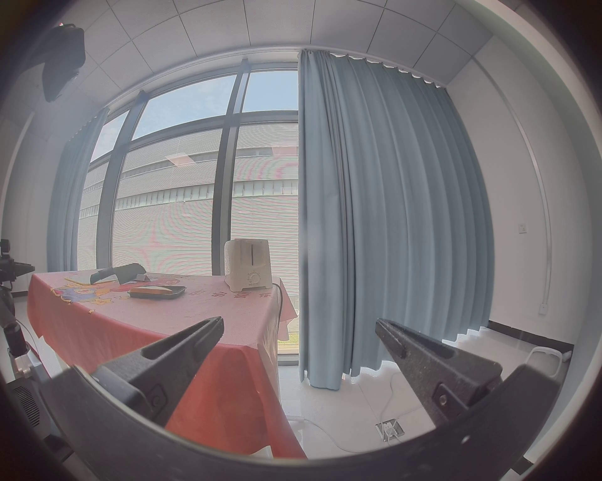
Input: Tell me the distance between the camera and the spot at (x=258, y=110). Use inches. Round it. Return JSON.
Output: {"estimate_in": 45}
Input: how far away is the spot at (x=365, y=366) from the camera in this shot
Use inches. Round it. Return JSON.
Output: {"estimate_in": 36}
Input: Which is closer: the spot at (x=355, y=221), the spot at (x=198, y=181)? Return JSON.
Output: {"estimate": "spot at (x=355, y=221)"}
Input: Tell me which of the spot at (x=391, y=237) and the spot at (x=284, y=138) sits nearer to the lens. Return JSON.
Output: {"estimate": "spot at (x=391, y=237)"}
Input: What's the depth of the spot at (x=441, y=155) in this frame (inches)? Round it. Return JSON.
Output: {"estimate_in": 39}
